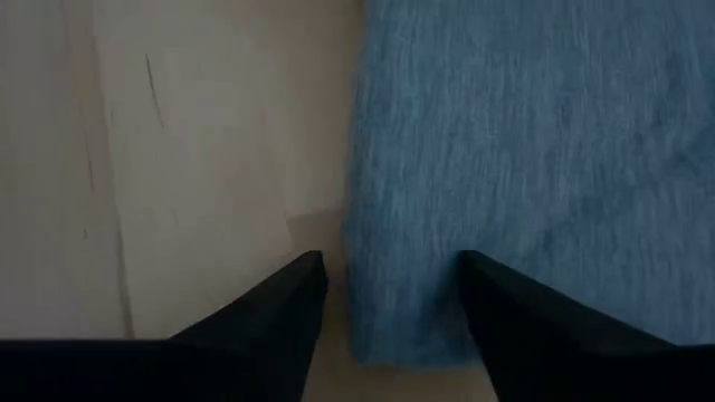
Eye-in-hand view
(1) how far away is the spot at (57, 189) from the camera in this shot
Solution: 9.4 cm
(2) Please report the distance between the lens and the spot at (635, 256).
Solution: 12.3 cm
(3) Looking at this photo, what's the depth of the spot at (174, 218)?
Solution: 9.8 cm
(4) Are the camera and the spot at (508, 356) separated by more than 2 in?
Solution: Yep
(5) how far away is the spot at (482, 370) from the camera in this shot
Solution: 11.1 cm
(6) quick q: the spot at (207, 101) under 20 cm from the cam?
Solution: Yep
